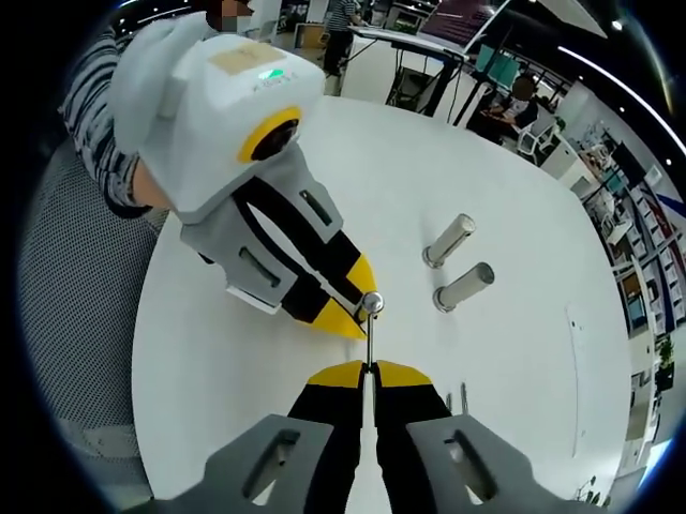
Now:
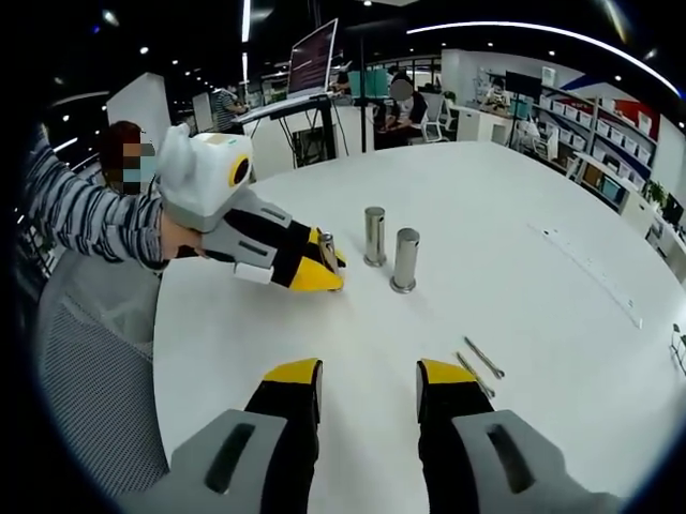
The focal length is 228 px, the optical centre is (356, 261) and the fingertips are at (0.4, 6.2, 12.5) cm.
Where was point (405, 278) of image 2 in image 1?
[451, 300]
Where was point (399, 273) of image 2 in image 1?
[449, 292]
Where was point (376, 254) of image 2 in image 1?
[439, 256]
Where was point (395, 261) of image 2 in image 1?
[455, 280]
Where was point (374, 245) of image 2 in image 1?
[444, 248]
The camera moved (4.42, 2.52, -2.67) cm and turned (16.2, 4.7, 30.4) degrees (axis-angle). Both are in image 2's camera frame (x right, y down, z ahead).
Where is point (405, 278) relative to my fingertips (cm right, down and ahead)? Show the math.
In image 1: (451, 300)
Lens distortion: too large to triangulate
Depth by eye ≈ 21.1 cm
Right of the camera = (x - centre x) × depth / focal length = (405 - 356) × 21.1 / 228 = 4.5 cm
Down from the camera = (y - centre y) × depth / focal length = (278 - 261) × 21.1 / 228 = 1.6 cm
Offset = (right, down, depth) - fingertips = (4.5, 1.6, 21.1) - (0.4, 6.2, 12.5) = (4.1, -4.6, 8.6) cm
If I closed now, would that point be between the fingertips? no
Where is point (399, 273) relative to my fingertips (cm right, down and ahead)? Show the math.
In image 1: (449, 292)
Lens distortion: too large to triangulate
Depth by eye ≈ 21.0 cm
Right of the camera = (x - centre x) × depth / focal length = (399 - 356) × 21.0 / 228 = 4.0 cm
Down from the camera = (y - centre y) × depth / focal length = (273 - 261) × 21.0 / 228 = 1.1 cm
Offset = (right, down, depth) - fingertips = (4.0, 1.1, 21.0) - (0.4, 6.2, 12.5) = (3.6, -5.1, 8.5) cm
If I closed now, would that point be between the fingertips? no
